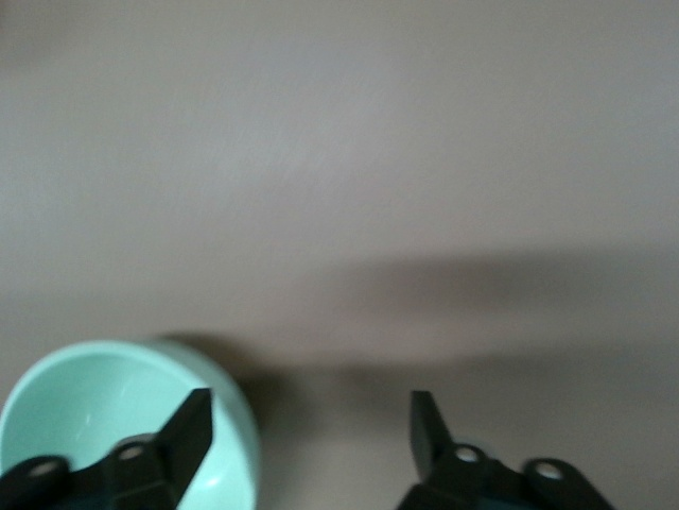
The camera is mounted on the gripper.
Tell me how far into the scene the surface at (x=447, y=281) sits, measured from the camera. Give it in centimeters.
22.1
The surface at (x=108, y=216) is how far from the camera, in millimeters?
246
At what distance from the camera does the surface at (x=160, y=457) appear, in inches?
4.5
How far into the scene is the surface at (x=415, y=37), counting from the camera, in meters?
0.210
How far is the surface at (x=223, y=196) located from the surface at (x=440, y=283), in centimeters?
13.1
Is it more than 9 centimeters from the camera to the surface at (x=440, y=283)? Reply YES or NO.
YES
